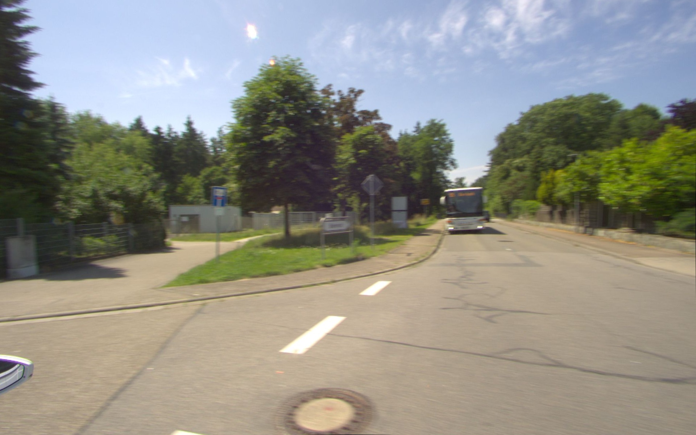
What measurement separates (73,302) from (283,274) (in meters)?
4.33

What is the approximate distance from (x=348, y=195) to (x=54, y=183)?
612 inches

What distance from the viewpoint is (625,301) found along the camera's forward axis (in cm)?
601

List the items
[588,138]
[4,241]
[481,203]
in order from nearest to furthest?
[4,241], [481,203], [588,138]

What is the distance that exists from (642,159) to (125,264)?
21.0 metres

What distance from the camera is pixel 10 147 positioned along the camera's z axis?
13586 millimetres

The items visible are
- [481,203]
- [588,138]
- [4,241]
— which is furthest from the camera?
[588,138]

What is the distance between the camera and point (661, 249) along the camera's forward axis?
1354 cm

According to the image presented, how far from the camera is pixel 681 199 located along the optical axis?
581 inches

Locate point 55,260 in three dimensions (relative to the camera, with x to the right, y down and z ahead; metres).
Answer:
(-10.49, 1.24, 12.74)

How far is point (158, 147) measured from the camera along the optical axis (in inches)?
2641

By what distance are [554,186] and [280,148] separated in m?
20.1

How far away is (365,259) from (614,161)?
13.7 metres

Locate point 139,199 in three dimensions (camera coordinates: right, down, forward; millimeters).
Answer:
(-11327, -1269, 19281)

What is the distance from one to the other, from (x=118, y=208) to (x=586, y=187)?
25.0 metres

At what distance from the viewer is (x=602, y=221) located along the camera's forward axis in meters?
20.1

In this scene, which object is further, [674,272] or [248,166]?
[248,166]

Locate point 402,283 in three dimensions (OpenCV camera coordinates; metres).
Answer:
(1.19, 1.27, 7.91)

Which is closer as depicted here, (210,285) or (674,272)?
(210,285)

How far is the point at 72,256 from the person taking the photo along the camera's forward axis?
14975 mm

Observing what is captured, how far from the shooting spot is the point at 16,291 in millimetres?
7858

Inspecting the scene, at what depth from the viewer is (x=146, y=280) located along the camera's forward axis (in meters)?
9.22

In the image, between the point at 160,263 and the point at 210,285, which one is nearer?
the point at 210,285
